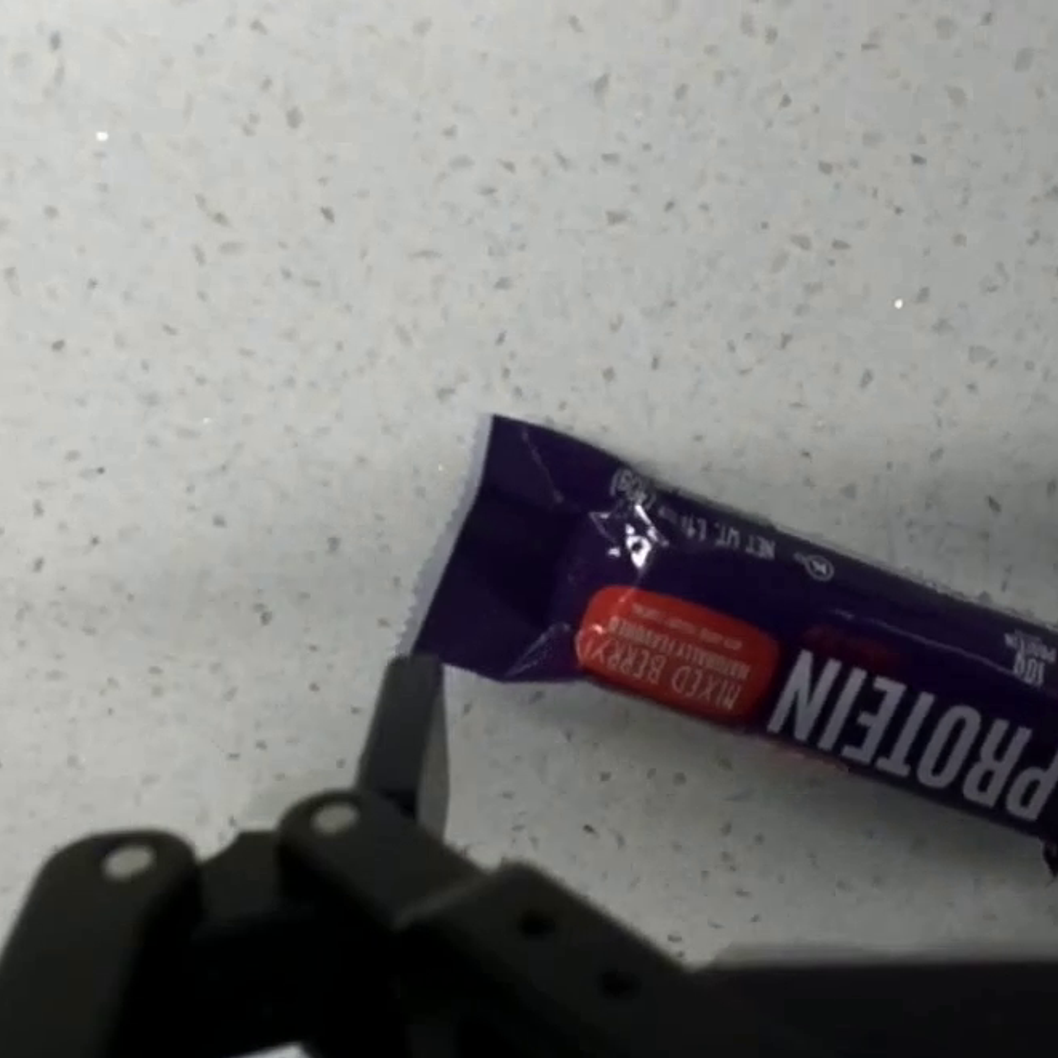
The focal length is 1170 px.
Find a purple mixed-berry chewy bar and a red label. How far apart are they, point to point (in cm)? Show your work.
Purple mixed-berry chewy bar: pixel (610, 581), depth: about 21.1 cm
Red label: pixel (674, 650), depth: about 21.2 cm
Difference across the image: about 1.7 cm
Depth difference = 21.2 - 21.1 = 0.1 cm
Distance = sqrt(difference across the image^2 + depth difference^2) = sqrt(1.7^2 + 0.1^2) = 1.7 cm
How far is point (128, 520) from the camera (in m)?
0.22
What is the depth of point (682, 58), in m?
0.20
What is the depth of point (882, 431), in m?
0.22
